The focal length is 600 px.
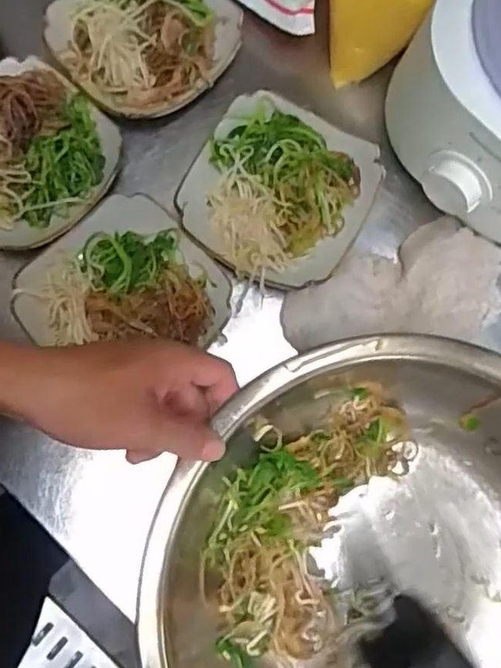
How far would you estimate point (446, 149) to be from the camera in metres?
0.401

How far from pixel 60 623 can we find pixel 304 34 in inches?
46.51

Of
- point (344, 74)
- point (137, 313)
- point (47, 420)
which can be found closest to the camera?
point (47, 420)

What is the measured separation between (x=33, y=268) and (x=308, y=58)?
0.934 feet

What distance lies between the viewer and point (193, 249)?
458mm

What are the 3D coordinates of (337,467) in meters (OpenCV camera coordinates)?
(0.063, 0.097, 0.450)

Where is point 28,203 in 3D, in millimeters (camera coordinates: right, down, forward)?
(-168, -100, 442)

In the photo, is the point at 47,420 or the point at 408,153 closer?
the point at 47,420

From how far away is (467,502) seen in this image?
45.3cm

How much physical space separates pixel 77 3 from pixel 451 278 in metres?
0.367

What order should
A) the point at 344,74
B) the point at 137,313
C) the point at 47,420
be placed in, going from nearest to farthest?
the point at 47,420 < the point at 137,313 < the point at 344,74

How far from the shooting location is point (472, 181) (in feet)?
1.321

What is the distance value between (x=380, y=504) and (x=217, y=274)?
0.210 metres

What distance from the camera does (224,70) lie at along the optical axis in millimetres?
474

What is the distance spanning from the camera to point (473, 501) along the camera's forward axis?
1.484 feet

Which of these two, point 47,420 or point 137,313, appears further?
point 137,313

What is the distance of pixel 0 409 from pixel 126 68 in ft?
0.929

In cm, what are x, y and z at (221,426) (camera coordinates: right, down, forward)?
(-1.8, 5.6, 37.3)

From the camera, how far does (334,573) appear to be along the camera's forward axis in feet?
1.489

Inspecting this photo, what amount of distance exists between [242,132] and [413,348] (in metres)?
0.215

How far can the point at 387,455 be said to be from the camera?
45.8cm

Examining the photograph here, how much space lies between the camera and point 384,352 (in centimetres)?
38.3

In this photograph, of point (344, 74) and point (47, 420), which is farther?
point (344, 74)
